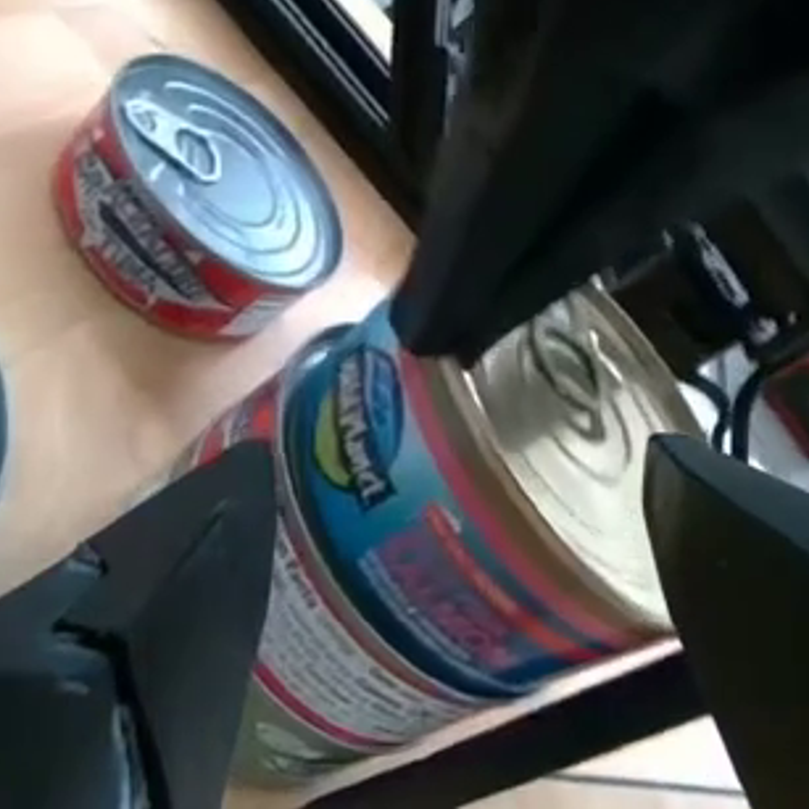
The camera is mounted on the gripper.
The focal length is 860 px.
Determine the physical width of the round tin located at (191, 191).
Somewhere near 7.5 centimeters.
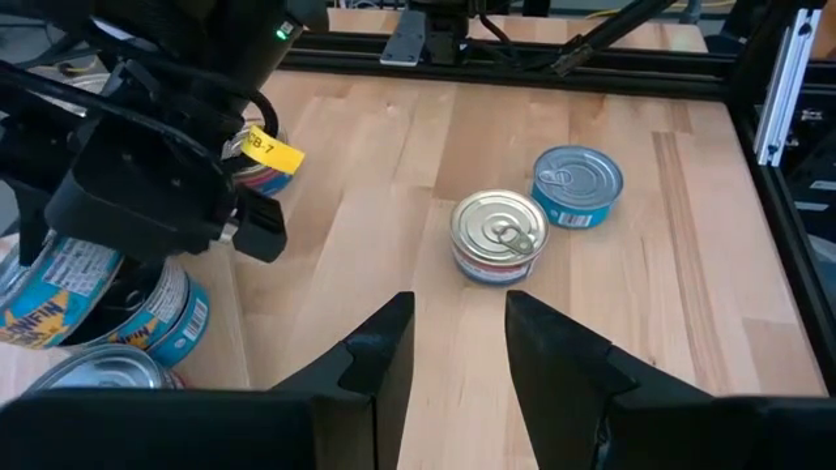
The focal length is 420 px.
Determine the physical width of the silver-lidded tin located at (498, 222).
Somewhere near 8.1 centimeters.
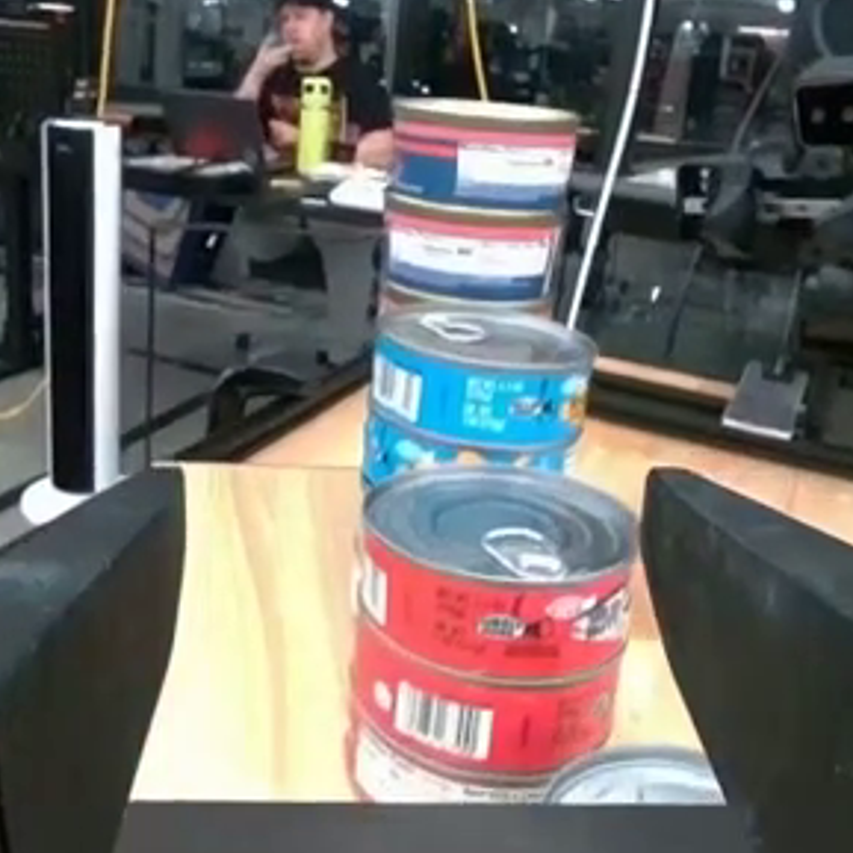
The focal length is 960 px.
Determine the physical width of the blue-and-red-labelled tin located at (482, 152).
Somewhere near 4.4 centimeters.
